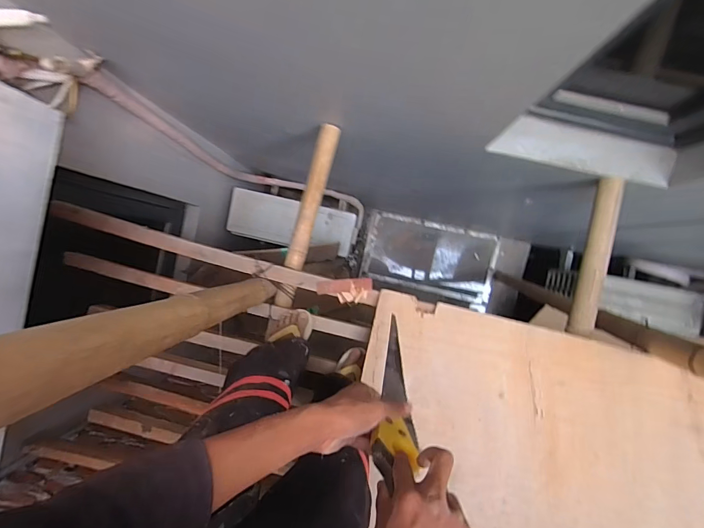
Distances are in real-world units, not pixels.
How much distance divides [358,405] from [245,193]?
2032 mm

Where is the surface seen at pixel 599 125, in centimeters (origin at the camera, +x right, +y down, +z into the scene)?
(65.6, -36.6, 106.5)

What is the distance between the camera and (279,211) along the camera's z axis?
227.8 centimetres

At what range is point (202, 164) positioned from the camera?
1886 millimetres

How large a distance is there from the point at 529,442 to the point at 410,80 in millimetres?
2396

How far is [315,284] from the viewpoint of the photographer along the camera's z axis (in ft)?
3.718

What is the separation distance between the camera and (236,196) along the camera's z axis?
226.2 cm

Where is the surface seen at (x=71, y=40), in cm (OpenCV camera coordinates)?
(-69.2, -55.0, 98.3)

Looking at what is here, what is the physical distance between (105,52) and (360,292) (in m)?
0.936

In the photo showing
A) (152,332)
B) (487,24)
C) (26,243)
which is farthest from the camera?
(487,24)

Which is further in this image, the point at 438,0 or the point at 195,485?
the point at 438,0

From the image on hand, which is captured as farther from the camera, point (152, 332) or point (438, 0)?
point (438, 0)

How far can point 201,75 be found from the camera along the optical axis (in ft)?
4.022

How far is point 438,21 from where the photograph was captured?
8.028 ft

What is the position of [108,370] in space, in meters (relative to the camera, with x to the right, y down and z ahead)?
(-0.244, 0.107, 0.387)

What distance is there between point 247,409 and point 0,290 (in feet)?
1.341

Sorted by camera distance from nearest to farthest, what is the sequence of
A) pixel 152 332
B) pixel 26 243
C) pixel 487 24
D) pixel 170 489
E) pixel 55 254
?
pixel 170 489, pixel 152 332, pixel 26 243, pixel 55 254, pixel 487 24

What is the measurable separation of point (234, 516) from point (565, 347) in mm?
874

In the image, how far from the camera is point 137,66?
3.707ft

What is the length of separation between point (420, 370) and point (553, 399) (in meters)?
0.334

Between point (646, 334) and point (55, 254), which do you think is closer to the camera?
point (646, 334)

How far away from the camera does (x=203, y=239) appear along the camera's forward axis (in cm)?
216.7

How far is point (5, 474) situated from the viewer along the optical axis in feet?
3.595
